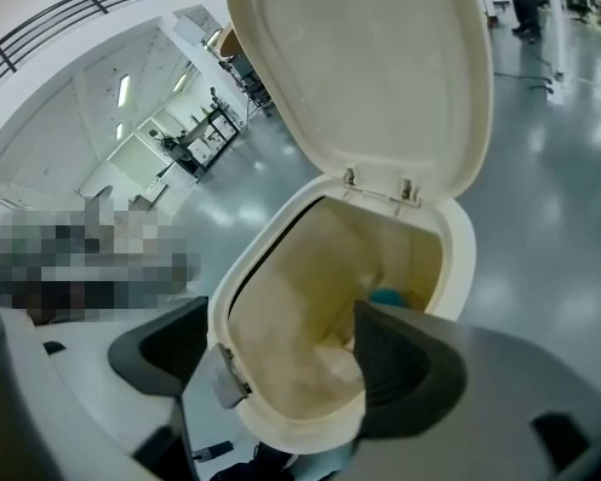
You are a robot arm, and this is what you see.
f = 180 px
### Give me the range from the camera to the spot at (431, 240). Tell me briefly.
156 mm or so.

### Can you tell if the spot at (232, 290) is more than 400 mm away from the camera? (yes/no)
No.

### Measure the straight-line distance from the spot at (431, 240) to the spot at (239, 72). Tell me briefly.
Best guess: 3136 mm.

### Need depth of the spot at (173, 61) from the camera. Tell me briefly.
The depth is 2764 mm.

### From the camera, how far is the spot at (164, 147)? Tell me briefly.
Its depth is about 3100 mm.

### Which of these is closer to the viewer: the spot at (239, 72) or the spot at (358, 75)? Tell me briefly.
The spot at (358, 75) is closer.

